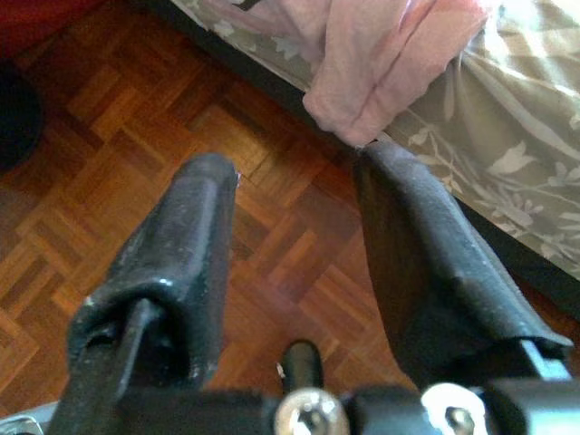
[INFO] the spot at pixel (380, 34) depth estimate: 34 cm.
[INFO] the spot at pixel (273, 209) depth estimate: 73 cm.
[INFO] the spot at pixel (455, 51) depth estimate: 32 cm.
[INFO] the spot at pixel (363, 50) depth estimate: 37 cm.
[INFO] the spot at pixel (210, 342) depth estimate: 7 cm.
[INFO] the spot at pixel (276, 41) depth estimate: 46 cm.
